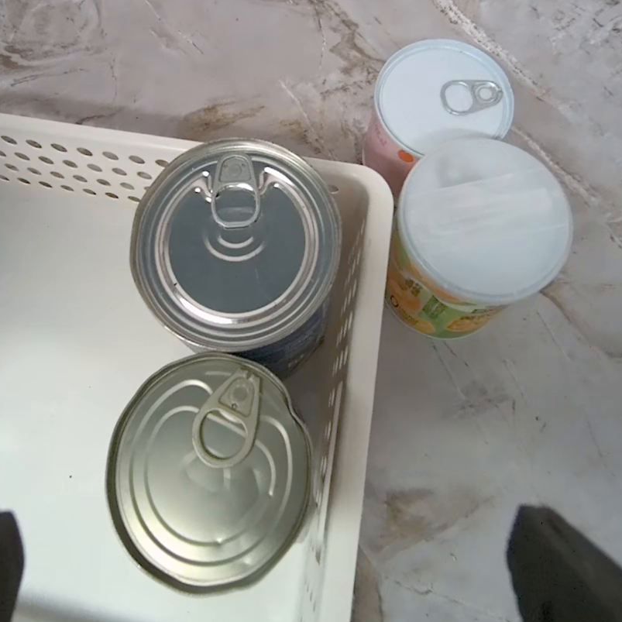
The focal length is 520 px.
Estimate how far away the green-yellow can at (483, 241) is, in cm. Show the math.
Physical size ≈ 7.4 cm
Edges: (395, 226), (566, 256)
Size in pixels = √((566 - 395)² + (256 - 226)²) = 174 px
Depth = focal length · physical size / size in pixels = 520 · 7.4 / 174 = 22.1 cm
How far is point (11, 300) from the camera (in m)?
0.32
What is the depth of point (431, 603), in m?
0.26
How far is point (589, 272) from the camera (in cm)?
31.0
